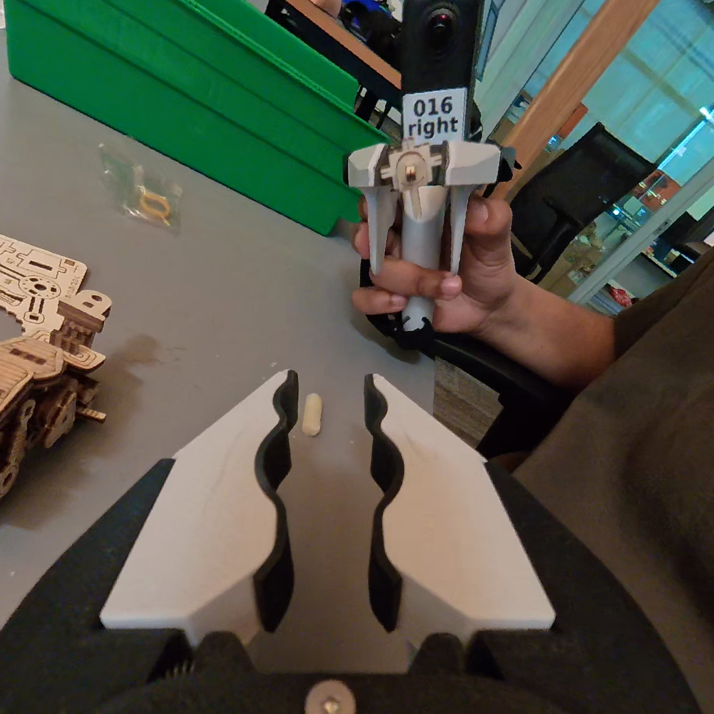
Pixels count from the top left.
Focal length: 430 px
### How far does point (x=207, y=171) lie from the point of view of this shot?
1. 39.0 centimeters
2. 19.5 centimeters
1

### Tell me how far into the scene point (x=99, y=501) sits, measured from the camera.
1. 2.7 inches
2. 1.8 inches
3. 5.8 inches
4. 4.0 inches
3

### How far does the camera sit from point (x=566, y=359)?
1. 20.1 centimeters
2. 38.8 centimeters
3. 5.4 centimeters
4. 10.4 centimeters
2

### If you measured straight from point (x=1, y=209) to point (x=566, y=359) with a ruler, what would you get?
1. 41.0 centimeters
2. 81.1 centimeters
1

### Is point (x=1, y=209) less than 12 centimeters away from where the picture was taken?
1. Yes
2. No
2

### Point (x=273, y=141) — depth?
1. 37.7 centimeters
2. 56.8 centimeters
1

